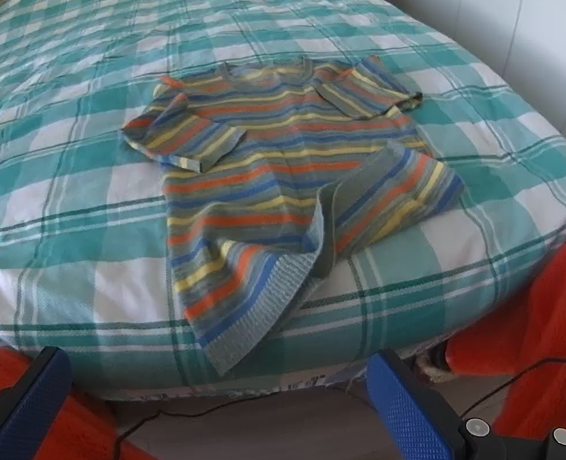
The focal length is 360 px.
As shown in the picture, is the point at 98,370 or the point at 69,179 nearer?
the point at 98,370

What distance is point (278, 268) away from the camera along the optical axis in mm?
288

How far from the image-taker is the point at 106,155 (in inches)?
17.91

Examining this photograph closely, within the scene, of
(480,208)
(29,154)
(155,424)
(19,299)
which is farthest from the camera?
(155,424)

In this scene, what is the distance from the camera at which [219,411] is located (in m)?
0.668

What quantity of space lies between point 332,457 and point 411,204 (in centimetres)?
53.9

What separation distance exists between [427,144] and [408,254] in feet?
0.684

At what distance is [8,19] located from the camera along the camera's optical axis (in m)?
1.052

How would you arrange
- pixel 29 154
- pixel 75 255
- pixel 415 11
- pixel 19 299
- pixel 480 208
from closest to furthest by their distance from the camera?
pixel 19 299 → pixel 75 255 → pixel 480 208 → pixel 29 154 → pixel 415 11

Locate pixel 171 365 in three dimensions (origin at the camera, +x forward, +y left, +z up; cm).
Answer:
(29.8, 10.0, -12.5)

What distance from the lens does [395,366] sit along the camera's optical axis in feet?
0.332

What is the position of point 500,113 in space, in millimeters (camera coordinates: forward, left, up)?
(540, -407, 213)

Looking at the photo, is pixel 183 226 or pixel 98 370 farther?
pixel 183 226

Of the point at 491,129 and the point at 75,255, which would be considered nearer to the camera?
the point at 75,255

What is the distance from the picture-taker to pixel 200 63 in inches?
24.48

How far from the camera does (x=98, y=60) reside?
693mm

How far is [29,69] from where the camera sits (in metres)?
0.740

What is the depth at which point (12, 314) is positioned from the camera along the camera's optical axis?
278 millimetres

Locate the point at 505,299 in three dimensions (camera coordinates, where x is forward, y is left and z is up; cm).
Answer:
(36.5, -27.4, -7.7)

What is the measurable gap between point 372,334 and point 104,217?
12.79 inches

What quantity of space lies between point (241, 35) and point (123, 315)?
0.671 meters

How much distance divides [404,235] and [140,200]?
0.998 ft

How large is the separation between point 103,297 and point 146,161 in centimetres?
21.3
